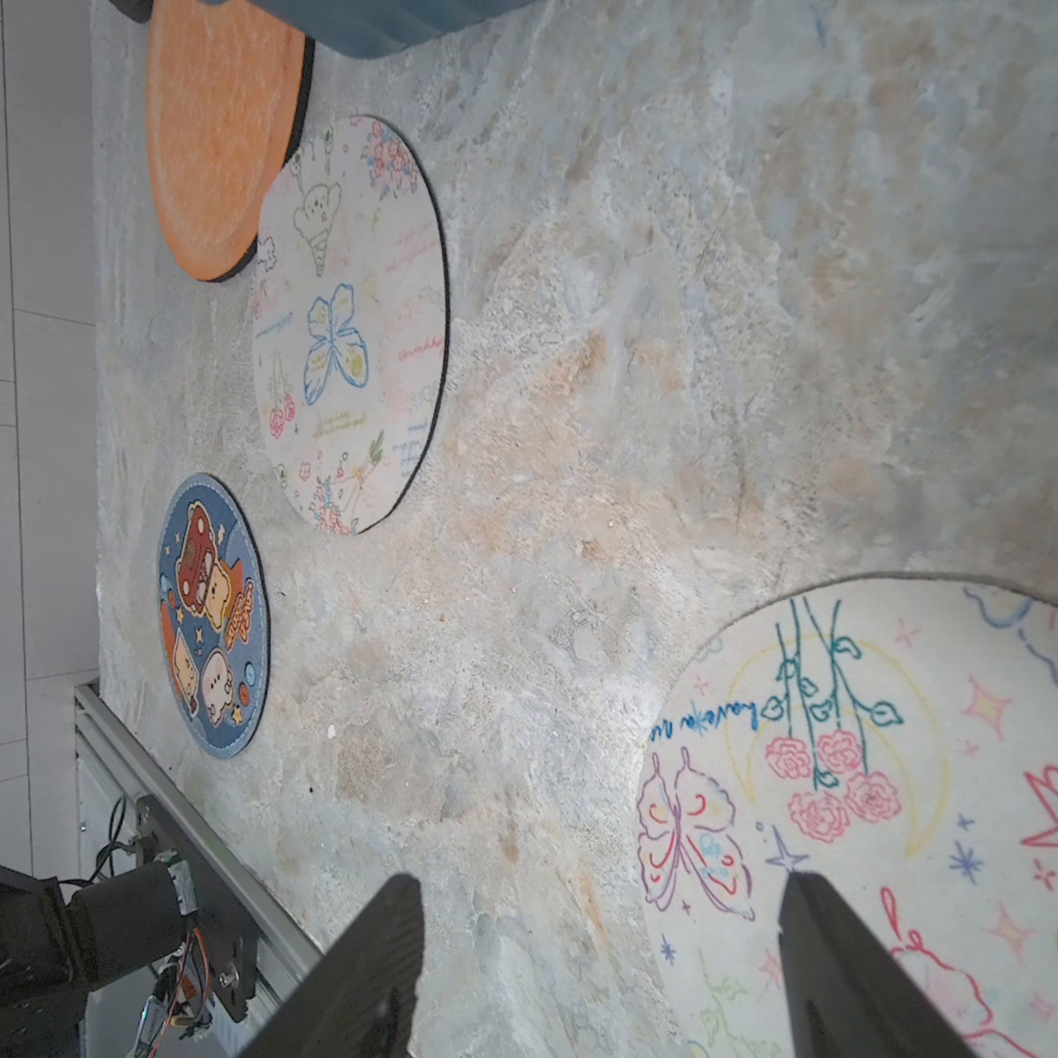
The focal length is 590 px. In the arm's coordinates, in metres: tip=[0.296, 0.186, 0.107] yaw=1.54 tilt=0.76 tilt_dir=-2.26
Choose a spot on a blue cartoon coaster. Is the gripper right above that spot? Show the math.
Blue cartoon coaster: pixel (211, 597)
Spot straight below the gripper: (803, 738)
Error right in the picture: about -0.412 m
Error up in the picture: about 0.013 m
Picture right, in the arm's axes = (cos(yaw), sin(yaw)) = (cos(1.54), sin(1.54)) = (0.031, 1.000)
Picture up, in the arm's axes = (-sin(yaw), cos(yaw)) = (-1.000, 0.031)
Move = error right * picture right + error up * picture up = -0.412 * (0.031, 1.000) + 0.013 * (-1.000, 0.031) = (-0.026, -0.412) m
New position = tip + move = (0.296, 0.186) + (-0.026, -0.412) = (0.270, -0.226) m
Distance to move = sqrt((-0.026)^2 + (-0.412)^2) = 0.413 m
Lined up (within 0.02 m)? 0.413 >= 0.02, so no
